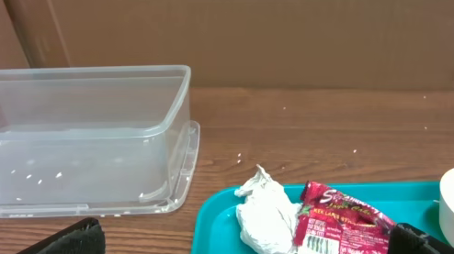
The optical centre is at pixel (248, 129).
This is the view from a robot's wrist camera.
Measured from the camera, what are the coordinates of the red wrapper along x forward, y right, z down? Please use cm.

(26.4, 8.5, 8.9)

What is the position of the tissue relative to the gripper's fingertip point, as x, y, z in cm with camera axes x forward, y right, z down?

(17.6, 1.9, 4.2)

